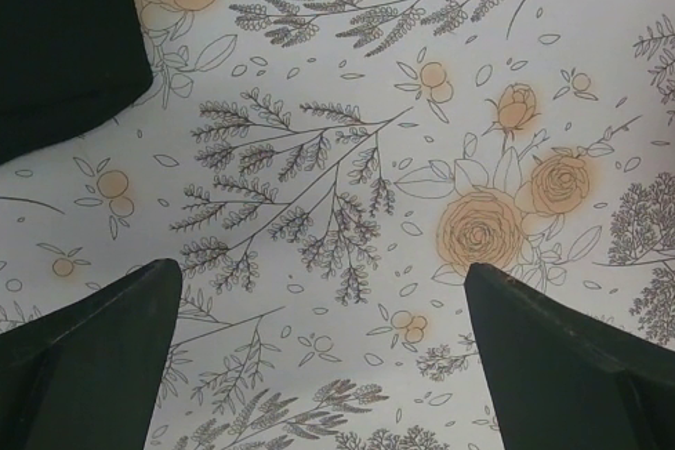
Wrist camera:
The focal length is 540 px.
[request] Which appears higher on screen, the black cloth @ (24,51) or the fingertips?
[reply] the black cloth @ (24,51)
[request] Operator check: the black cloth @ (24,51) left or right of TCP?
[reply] left
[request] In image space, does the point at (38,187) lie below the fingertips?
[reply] no
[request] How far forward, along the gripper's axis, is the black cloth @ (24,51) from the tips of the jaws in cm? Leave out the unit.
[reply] 8.2
